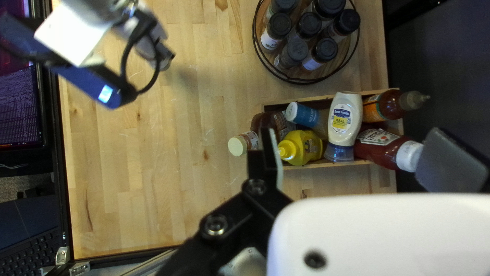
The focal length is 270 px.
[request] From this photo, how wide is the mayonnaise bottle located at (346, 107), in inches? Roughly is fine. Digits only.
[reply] 2
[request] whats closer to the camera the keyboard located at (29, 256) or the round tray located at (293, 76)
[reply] round tray
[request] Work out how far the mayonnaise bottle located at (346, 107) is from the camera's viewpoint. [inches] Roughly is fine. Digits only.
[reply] 20
